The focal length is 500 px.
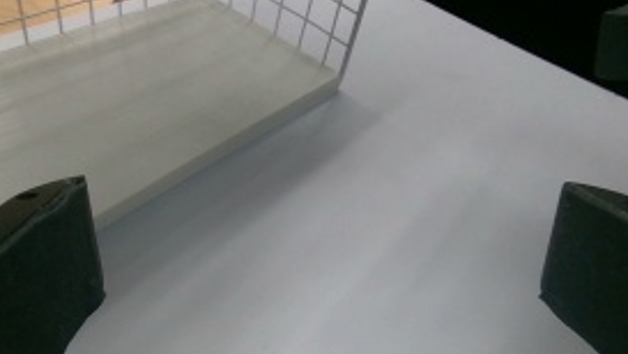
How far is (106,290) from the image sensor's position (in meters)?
0.232

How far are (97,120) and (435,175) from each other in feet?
0.732

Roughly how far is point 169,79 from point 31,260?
284mm

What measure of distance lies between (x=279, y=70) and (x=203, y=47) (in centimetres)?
5.9

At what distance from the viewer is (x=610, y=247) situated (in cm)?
8.4

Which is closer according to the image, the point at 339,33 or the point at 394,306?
the point at 394,306

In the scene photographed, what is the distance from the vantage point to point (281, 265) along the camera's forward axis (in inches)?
10.49

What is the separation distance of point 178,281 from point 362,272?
0.100 metres

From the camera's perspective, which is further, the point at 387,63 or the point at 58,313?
the point at 387,63

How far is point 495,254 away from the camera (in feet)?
1.017

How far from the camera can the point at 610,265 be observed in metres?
0.084

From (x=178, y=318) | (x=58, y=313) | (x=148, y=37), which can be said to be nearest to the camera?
(x=58, y=313)

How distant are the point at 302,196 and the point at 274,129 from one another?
6.3 centimetres

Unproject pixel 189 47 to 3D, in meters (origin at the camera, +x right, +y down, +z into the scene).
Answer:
(-0.092, -0.095, 0.372)

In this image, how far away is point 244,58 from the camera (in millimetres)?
378

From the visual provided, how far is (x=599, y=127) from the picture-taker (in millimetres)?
445

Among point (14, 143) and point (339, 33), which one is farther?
point (339, 33)

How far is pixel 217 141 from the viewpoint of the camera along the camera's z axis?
0.304m

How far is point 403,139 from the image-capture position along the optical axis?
374 millimetres

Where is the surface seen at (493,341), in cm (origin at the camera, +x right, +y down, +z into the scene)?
(9.4, 8.7, 26.2)

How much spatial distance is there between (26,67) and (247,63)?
14.7 centimetres

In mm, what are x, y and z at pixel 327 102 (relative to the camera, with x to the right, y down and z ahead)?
(10, -56, 386)

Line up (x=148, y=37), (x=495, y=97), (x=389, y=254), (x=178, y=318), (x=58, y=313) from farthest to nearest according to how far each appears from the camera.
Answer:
(x=495, y=97)
(x=148, y=37)
(x=389, y=254)
(x=178, y=318)
(x=58, y=313)
